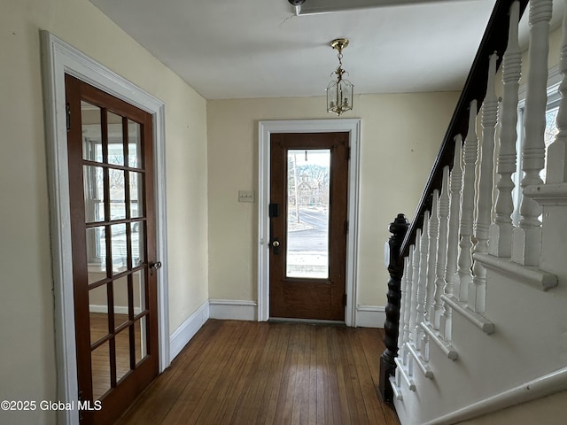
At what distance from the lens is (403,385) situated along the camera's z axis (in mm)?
1626

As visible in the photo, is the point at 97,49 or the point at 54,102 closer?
the point at 54,102

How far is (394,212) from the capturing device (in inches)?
111

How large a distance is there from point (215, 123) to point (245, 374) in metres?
2.44

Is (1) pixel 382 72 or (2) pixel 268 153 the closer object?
(1) pixel 382 72

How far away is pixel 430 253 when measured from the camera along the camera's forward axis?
1291mm

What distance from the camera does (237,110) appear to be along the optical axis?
2947 millimetres

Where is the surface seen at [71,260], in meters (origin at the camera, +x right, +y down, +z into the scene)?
(-1.04, 0.24, 1.34)

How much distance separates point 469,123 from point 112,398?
2372 mm

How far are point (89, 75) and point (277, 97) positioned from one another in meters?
1.80

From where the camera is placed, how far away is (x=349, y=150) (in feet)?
9.26

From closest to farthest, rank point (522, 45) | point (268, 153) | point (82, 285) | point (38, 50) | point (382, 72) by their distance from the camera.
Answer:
1. point (38, 50)
2. point (82, 285)
3. point (522, 45)
4. point (382, 72)
5. point (268, 153)

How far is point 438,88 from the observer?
2.64 m

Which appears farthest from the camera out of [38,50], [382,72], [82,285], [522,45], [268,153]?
[268,153]

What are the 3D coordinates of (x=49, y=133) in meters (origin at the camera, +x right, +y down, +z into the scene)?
(-1.06, -0.36, 1.23)

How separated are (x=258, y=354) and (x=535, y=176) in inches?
92.5

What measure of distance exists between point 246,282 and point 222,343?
0.67 meters

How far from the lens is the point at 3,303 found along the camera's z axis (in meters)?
1.07

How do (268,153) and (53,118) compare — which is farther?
(268,153)

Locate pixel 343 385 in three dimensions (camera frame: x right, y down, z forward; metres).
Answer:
(0.44, 1.28, 2.01)

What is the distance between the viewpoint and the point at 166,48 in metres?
1.92

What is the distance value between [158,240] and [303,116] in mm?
1861

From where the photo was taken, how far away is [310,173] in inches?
114
